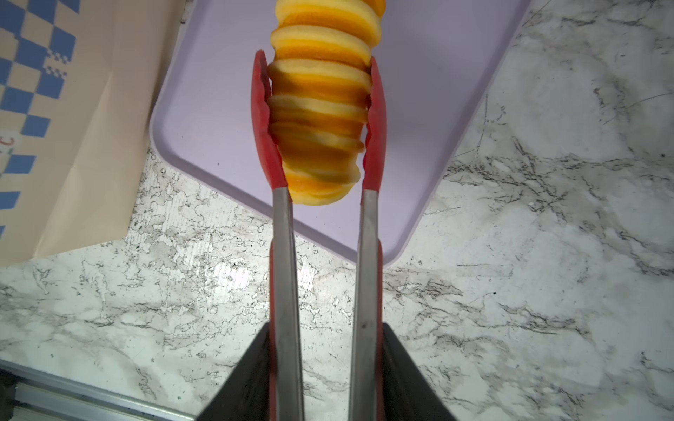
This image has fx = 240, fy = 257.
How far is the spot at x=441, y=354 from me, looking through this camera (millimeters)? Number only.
256

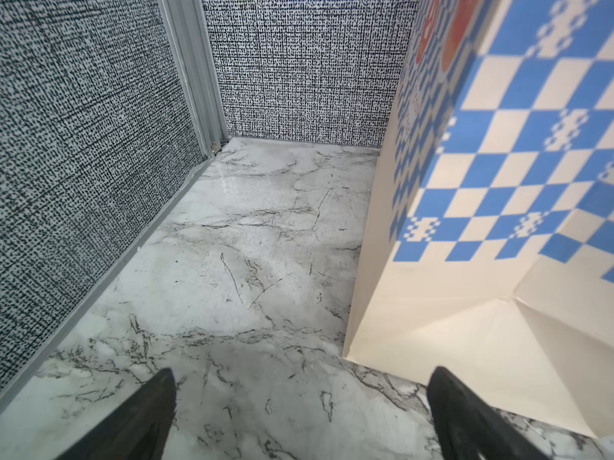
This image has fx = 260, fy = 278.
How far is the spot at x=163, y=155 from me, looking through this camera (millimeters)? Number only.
366

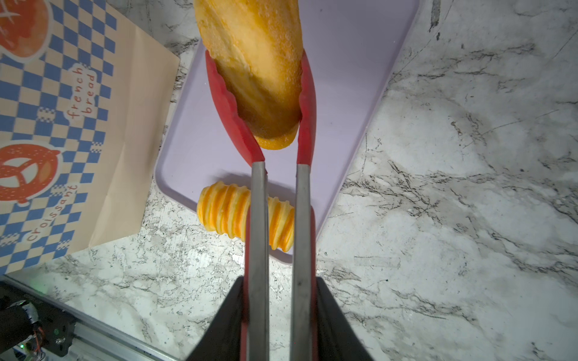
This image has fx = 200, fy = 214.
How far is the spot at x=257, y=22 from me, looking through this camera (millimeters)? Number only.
97

